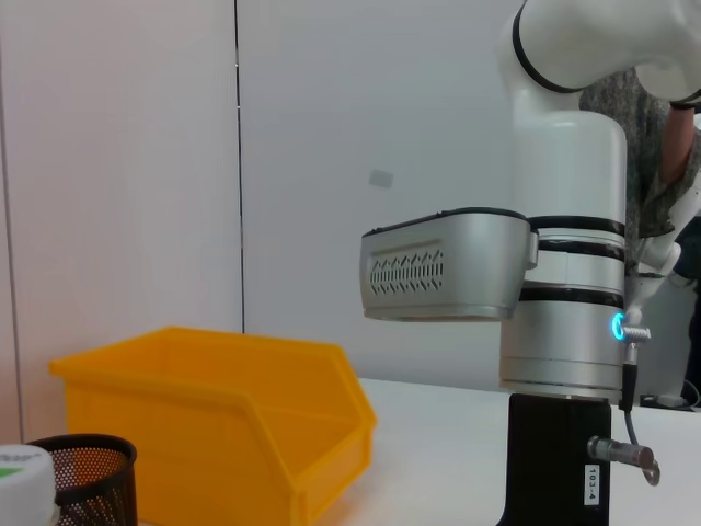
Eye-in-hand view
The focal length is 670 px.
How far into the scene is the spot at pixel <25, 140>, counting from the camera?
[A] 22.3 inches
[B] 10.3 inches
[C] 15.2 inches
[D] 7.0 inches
A
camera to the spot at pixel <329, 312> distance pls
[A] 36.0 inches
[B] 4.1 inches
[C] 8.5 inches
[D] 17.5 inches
A
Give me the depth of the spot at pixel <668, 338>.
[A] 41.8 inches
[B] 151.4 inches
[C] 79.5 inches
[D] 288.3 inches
C
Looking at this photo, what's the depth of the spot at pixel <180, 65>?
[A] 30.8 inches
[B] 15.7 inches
A
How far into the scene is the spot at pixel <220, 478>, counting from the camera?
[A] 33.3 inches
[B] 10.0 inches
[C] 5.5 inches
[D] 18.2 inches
D
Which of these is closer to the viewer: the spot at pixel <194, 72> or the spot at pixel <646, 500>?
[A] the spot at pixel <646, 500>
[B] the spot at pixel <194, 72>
A
